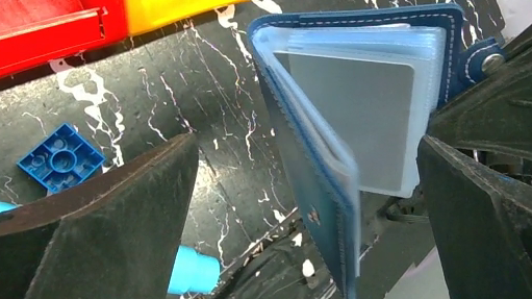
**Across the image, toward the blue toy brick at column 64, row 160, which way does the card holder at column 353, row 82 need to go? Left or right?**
left

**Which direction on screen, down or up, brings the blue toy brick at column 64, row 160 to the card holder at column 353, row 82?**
up

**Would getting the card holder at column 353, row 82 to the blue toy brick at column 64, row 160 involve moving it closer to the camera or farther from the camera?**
farther

